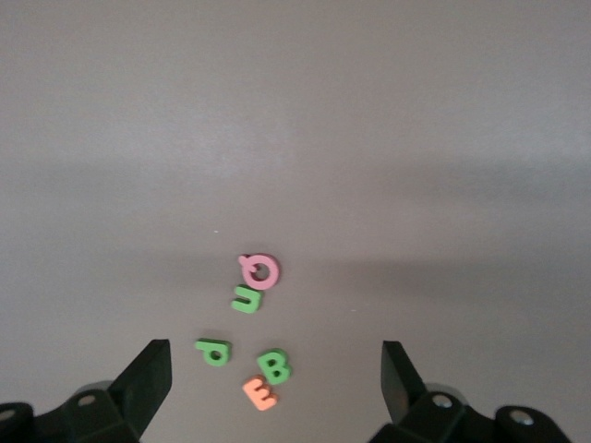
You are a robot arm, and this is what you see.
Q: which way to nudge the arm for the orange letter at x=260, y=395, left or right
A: Pretty sure it's left.
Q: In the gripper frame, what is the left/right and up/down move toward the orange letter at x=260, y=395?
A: Move the gripper 26 mm left and 118 mm down.
